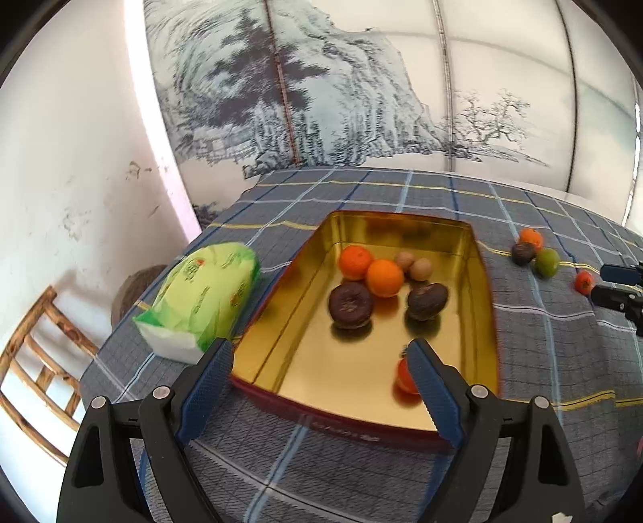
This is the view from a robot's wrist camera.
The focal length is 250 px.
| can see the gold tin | Yes. |
